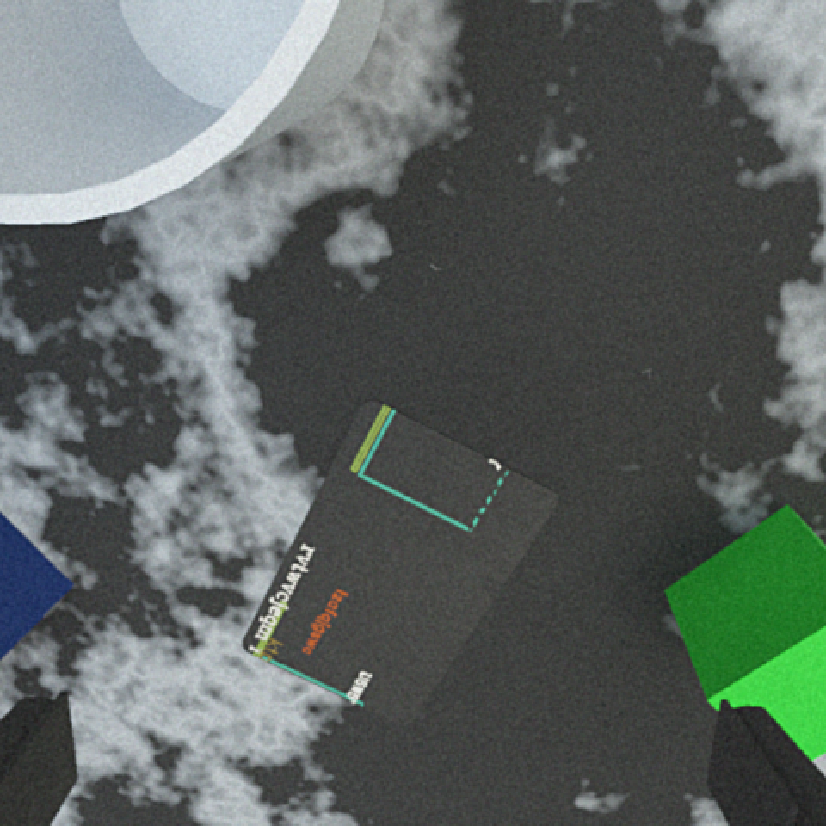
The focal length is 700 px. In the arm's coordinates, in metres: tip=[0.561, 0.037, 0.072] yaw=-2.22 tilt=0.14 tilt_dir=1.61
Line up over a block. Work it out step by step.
Block: at (797, 637)
Spot straight below the gripper: (436, 500)
Offset right in the picture: about 0.074 m
Offset up in the picture: about -0.005 m
Picture right, in the arm's axes = (cos(yaw), sin(yaw)) = (cos(-2.22), sin(-2.22)) = (-0.605, -0.797)
Picture up, in the arm's axes = (-sin(yaw), cos(yaw)) = (0.797, -0.605)
Move = offset right * picture right + offset up * picture up = 0.074 * (-0.605, -0.797) + (-0.005) * (0.797, -0.605) = (-0.049, -0.056) m
Goal = tip + move = (0.561, 0.037) + (-0.049, -0.056) = (0.512, -0.019) m
Length of the move = sqrt((-0.049)^2 + (-0.056)^2) = 0.074 m
Lined up to begin with (within 0.02 m)? 0.074 >= 0.02, so no
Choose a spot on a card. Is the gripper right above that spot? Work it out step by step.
Card: at (394, 563)
Spot straight below the gripper: (436, 500)
Offset right in the picture: about -0.010 m
Offset up in the picture: about -0.019 m
Picture right, in the arm's axes = (cos(yaw), sin(yaw)) = (cos(-2.22), sin(-2.22)) = (-0.605, -0.797)
Picture up, in the arm's axes = (-sin(yaw), cos(yaw)) = (0.797, -0.605)
Move = offset right * picture right + offset up * picture up = -0.010 * (-0.605, -0.797) + (-0.019) * (0.797, -0.605) = (-0.009, 0.019) m
Goal = tip + move = (0.561, 0.037) + (-0.009, 0.019) = (0.552, 0.056) m
Length of the move = sqrt((-0.009)^2 + 0.019^2) = 0.021 m
Lined up (within 0.02 m)? 0.021 >= 0.02, so no
